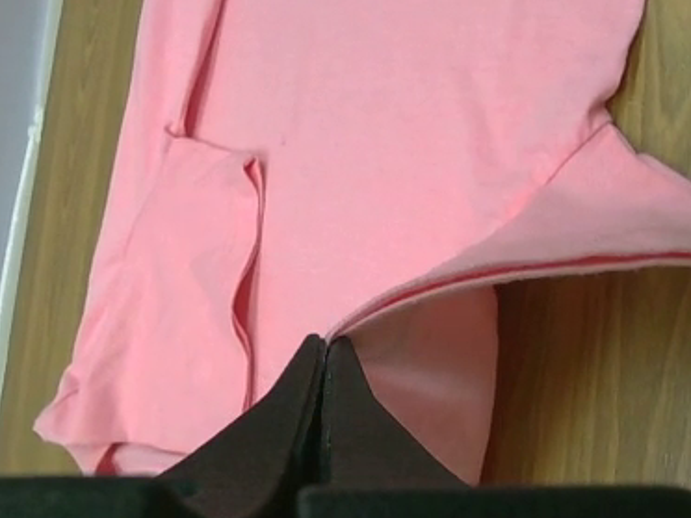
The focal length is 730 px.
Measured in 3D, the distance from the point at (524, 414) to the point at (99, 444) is 29.2 cm.
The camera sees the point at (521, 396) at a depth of 27.6 cm.
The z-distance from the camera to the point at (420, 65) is 32.9 cm.
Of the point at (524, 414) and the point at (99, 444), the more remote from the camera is the point at (99, 444).
